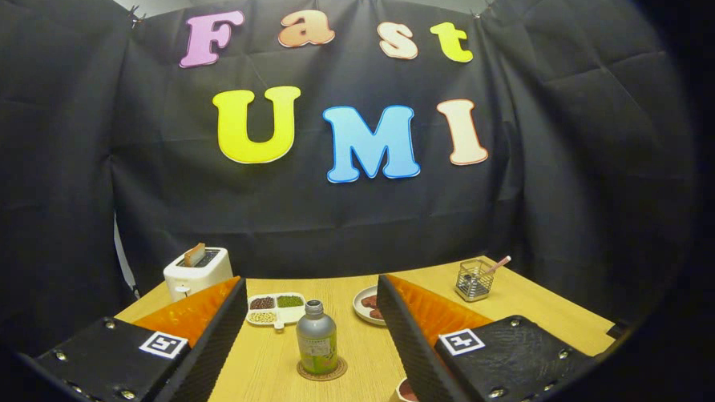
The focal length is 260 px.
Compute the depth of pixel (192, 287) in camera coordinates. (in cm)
44.7 centimeters.
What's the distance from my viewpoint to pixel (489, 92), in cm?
91.8 centimeters.
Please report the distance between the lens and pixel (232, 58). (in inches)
27.2 inches.
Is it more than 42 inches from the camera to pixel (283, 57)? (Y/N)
N.
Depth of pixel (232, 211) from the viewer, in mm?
769 millimeters.
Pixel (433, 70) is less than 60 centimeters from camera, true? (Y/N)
N.
